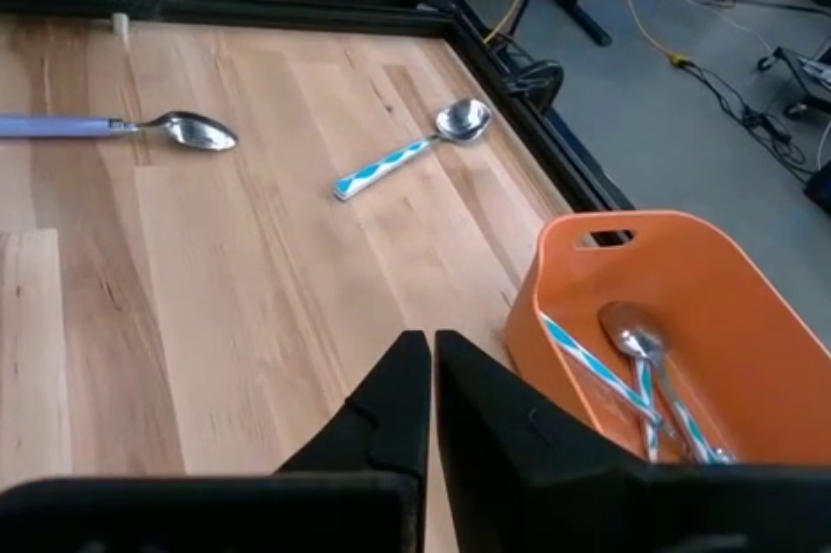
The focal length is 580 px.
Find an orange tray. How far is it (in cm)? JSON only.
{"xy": [782, 409], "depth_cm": 31.8}
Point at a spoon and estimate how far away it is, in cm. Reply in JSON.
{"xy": [464, 117], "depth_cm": 47.6}
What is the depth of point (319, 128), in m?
0.437
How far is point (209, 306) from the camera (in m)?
0.311
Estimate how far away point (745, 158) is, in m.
2.546
